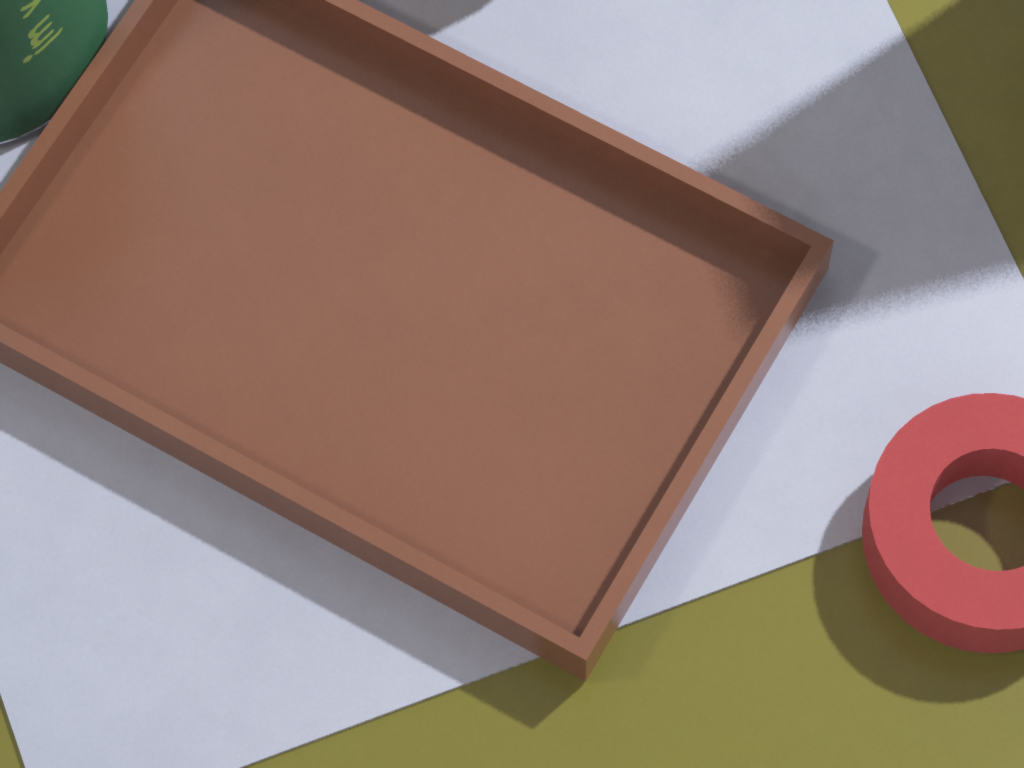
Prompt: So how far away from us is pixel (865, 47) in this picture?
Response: 85 centimetres

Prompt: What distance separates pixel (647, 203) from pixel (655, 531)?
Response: 10 centimetres

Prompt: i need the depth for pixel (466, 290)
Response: 82 centimetres

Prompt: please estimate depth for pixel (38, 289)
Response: 82 centimetres

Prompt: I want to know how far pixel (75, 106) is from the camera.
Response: 82 centimetres

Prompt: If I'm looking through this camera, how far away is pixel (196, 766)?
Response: 77 centimetres

